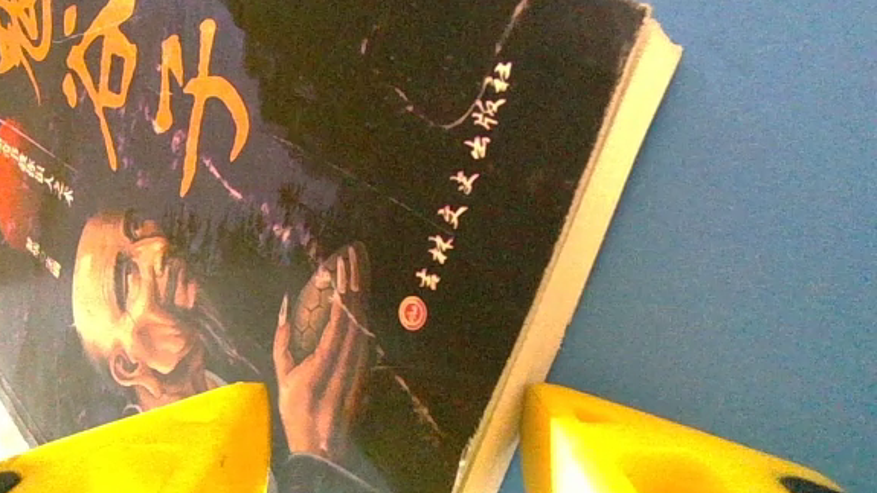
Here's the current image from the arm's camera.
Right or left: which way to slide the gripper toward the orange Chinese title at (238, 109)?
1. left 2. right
1
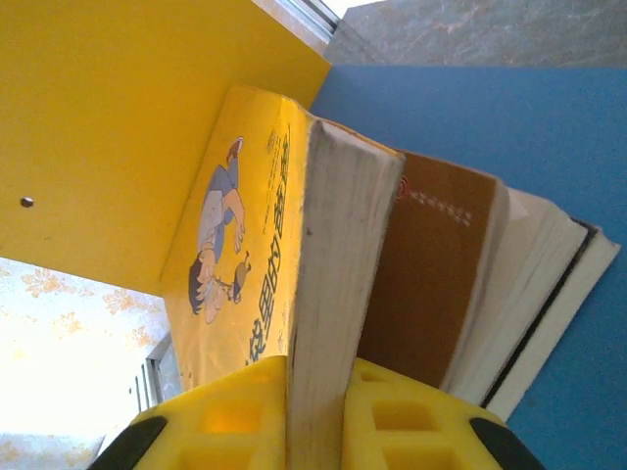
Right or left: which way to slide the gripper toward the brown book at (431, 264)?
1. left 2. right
2
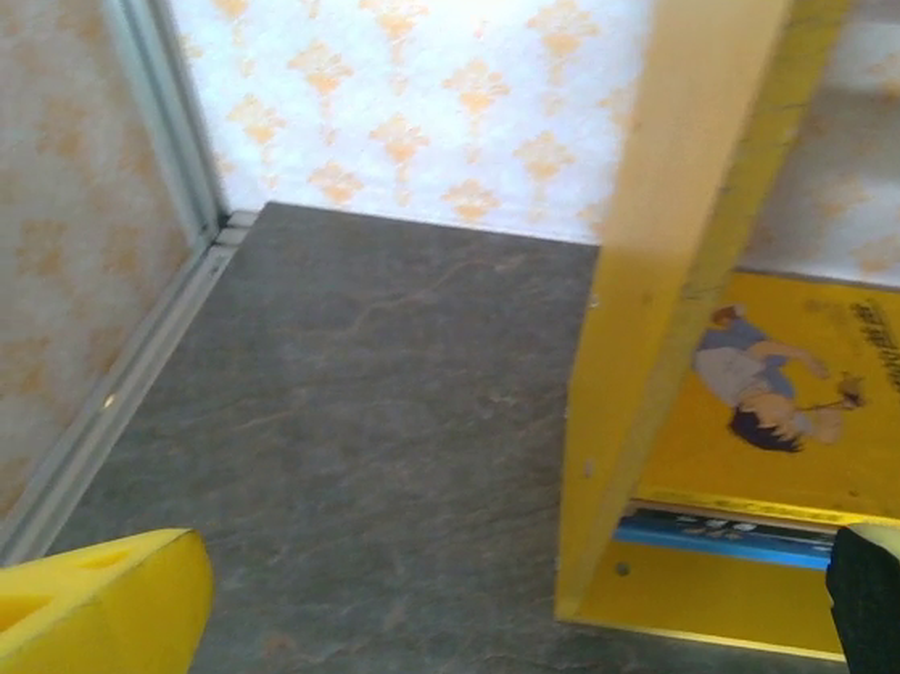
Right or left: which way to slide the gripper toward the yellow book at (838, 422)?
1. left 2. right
2
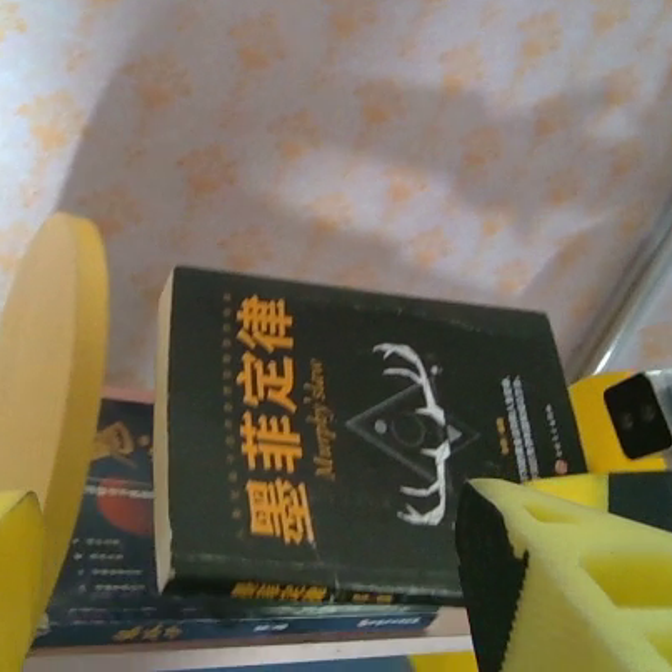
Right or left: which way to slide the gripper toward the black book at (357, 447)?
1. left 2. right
2
